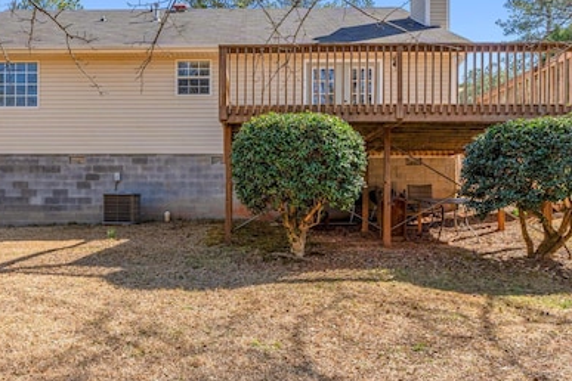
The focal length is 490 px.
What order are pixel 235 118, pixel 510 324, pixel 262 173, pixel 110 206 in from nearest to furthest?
pixel 510 324, pixel 262 173, pixel 235 118, pixel 110 206

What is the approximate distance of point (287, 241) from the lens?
26.2ft

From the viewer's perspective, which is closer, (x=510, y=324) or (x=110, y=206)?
(x=510, y=324)

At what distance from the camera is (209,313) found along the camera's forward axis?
14.7ft

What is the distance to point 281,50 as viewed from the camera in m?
8.04

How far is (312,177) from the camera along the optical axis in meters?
6.13

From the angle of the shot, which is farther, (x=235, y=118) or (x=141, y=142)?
(x=141, y=142)

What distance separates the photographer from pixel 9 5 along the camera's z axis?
309cm

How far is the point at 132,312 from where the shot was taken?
14.6 feet

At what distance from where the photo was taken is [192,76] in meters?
10.5

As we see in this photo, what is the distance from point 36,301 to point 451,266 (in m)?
5.11

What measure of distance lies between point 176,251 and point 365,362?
14.3ft

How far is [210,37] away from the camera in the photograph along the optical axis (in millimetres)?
10519

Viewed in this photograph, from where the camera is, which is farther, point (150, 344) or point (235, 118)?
point (235, 118)

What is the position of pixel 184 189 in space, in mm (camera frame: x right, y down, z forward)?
(-2230, -10, 10414)

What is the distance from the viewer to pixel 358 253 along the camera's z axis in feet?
23.8

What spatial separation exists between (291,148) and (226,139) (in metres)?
1.83

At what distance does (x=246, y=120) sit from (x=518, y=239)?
500 centimetres

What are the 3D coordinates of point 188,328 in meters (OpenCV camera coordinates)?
(-0.84, 1.19, 4.07)

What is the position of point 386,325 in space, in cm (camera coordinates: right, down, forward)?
(86, 118, 429)

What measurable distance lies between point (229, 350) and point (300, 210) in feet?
10.2

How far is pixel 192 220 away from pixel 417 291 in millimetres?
6059

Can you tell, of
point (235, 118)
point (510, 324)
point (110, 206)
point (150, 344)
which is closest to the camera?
point (150, 344)
